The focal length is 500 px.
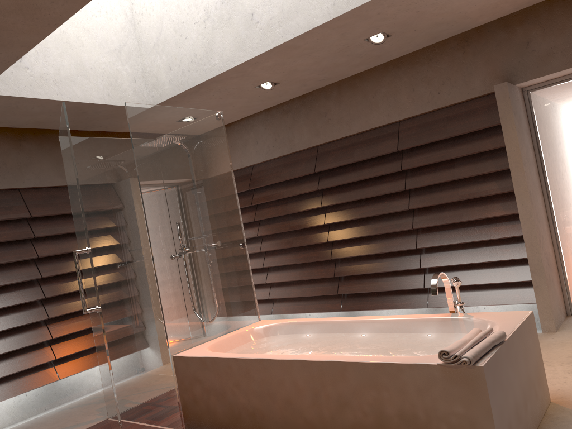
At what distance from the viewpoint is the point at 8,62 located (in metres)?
3.05

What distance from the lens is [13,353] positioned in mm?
4338

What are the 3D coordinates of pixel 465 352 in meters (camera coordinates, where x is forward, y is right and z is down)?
(2.06, 0.75, 0.57)

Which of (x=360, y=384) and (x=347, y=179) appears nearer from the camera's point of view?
(x=360, y=384)

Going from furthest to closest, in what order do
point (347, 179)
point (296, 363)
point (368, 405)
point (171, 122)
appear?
point (347, 179), point (171, 122), point (296, 363), point (368, 405)

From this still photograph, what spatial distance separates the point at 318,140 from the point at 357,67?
1031 millimetres

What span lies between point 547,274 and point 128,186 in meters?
3.52

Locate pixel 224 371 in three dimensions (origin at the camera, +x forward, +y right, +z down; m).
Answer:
(2.94, -0.37, 0.93)

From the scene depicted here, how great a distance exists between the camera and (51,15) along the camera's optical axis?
2.58 m

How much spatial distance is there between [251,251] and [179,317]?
2694 mm

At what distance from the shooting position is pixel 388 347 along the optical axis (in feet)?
9.23

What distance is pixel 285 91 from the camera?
4.86 meters

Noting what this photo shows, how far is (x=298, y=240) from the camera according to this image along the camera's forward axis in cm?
558

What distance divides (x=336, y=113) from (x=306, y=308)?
2168mm

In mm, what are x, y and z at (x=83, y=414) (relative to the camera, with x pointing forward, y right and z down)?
(4018, -1642, 1620)

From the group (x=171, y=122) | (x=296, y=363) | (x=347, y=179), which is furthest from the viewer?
(x=347, y=179)

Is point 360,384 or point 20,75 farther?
point 20,75

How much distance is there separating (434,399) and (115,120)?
3893 millimetres

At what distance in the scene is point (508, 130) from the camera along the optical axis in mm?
3931

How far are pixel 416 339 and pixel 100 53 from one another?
346 centimetres

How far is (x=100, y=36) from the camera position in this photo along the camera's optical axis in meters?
4.30

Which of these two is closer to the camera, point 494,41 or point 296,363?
point 296,363

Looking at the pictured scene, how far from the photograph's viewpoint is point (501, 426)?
2.05 metres
